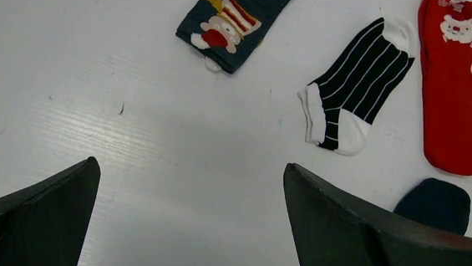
The straight-line distance between the gripper tips and the navy patch sock at pixel 437,203 is 14.8 inches.
